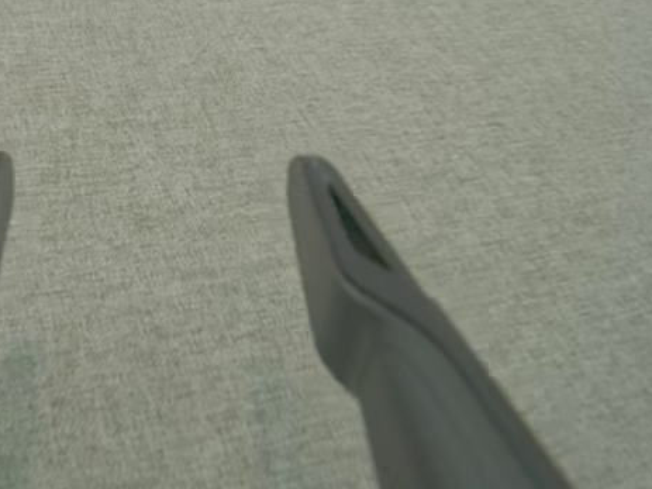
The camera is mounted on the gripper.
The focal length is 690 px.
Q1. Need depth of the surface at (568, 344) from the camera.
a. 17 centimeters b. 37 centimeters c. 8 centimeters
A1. a

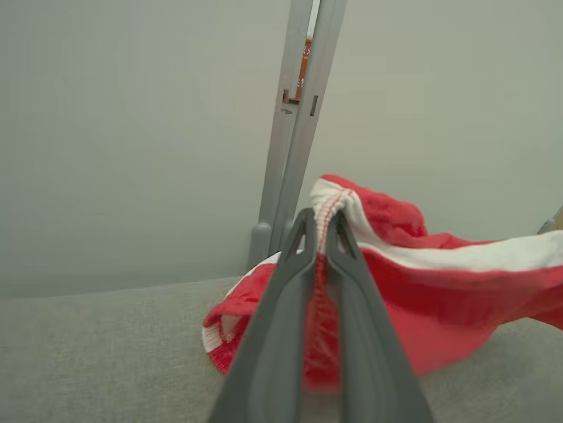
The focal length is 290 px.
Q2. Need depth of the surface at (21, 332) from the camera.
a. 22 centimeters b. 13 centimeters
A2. a

